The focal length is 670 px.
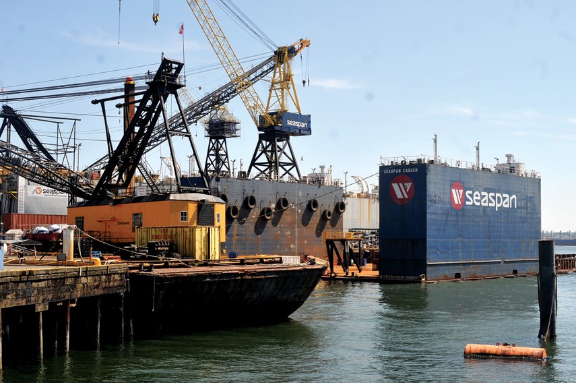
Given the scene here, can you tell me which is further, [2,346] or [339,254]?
[339,254]

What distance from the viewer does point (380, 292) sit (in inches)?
2192

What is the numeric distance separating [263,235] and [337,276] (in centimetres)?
890

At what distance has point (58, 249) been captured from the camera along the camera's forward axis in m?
46.0

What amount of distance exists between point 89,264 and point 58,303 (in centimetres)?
254

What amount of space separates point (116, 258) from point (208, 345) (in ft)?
32.7

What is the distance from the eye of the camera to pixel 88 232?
53031 mm

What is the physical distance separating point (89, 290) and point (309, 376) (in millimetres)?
9953

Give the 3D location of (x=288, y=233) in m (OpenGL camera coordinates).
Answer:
(0.00, -4.64, -73.31)

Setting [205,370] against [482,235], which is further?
[482,235]

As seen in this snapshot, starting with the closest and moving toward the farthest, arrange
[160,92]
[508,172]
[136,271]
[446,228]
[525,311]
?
[136,271], [525,311], [160,92], [446,228], [508,172]

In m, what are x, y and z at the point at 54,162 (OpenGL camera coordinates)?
(-25.05, 3.08, -71.50)

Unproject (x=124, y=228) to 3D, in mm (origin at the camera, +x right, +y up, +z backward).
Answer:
(-12113, -2778, -49438)

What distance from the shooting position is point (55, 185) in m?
70.6

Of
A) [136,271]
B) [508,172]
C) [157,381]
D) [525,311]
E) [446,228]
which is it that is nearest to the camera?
[157,381]

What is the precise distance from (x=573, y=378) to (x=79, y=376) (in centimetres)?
1865

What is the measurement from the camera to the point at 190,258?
3938cm

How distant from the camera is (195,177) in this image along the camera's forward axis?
7025cm

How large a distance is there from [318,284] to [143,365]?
121 feet

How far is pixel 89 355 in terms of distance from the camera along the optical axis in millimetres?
27484

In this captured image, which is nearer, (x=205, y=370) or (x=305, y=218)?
(x=205, y=370)

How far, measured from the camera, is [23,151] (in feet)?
232

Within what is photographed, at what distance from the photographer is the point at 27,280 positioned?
24.8m
